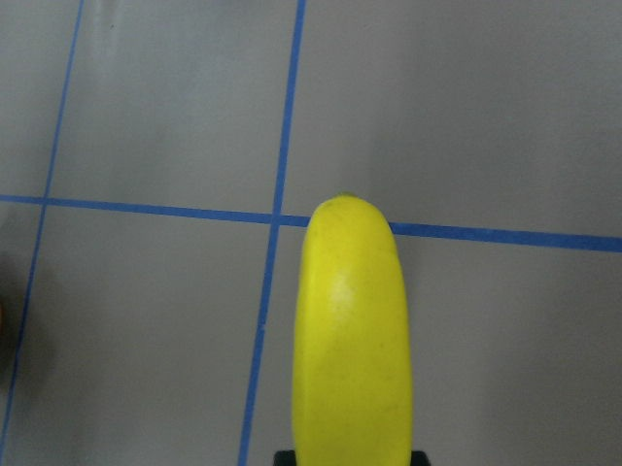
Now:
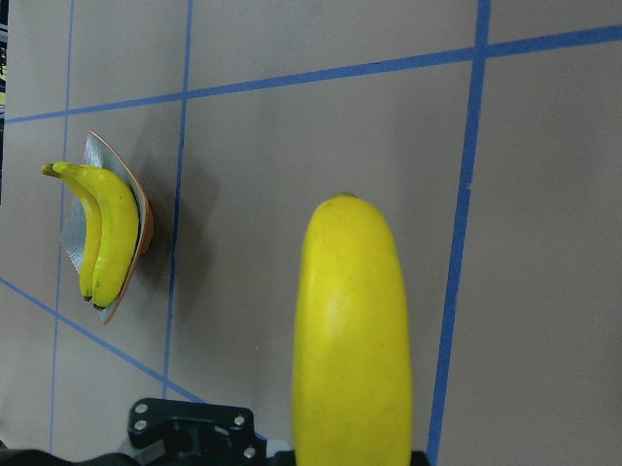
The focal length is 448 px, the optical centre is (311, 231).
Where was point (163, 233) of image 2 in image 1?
[10, 332]
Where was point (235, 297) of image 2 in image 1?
[71, 405]
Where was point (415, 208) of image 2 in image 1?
[224, 340]
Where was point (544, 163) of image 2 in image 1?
hidden
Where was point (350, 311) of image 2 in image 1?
moved
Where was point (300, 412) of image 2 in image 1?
moved
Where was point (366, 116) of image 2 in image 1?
[193, 253]
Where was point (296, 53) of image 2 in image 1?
[143, 187]
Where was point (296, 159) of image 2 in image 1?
[135, 281]
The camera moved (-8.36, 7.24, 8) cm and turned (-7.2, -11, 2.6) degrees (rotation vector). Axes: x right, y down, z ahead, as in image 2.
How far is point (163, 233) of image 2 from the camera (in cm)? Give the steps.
Match in image 1: (10, 332)
Lens distortion: small
Corrected for the turn = (10, 332) rotated by (7.2, 11, -2.6) degrees = (129, 277)
Shift in y = 277 - 233 = 44 px
Pixels from centre = 277 - 231 = 46 px
Depth = (focal length * move down - pixels from centre * move ahead) / shift = (448 * 7.24 - 46 * 8) / 44 = (3243.52 - 368) / 44 = 2875.52 / 44 = 65.4 cm
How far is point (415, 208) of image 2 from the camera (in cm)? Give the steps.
Match in image 1: (224, 340)
Lens distortion: small
Corrected for the turn = (224, 340) rotated by (7.2, 11, -2.6) degrees = (316, 282)
Shift in x = 316 - 415 = -99 px
Pixels from centre = 316 - 311 = 5 px
Depth = (focal length * move right - pixels from centre * move ahead) / shift = (448 * (-8.36) - 5 * 8) / (-99) = (-3745.28 - 40) / (-99) = -3785.28 / (-99) = 38.2 cm
